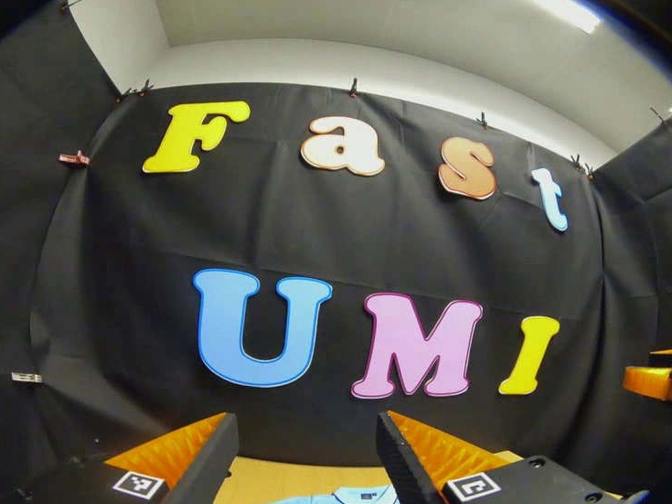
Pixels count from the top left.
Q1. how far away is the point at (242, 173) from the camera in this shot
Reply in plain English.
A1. The distance from the camera to the point at (242, 173) is 0.722 meters.

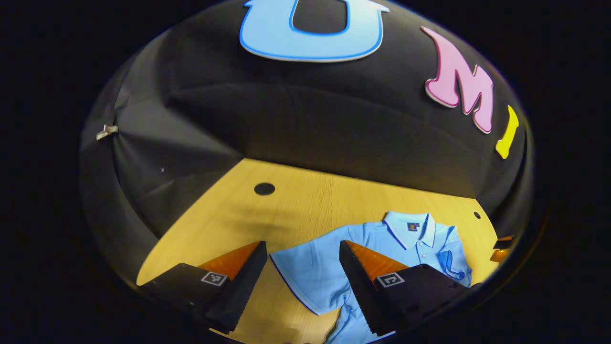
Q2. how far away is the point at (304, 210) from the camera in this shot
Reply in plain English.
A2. The distance from the camera to the point at (304, 210) is 0.322 meters.

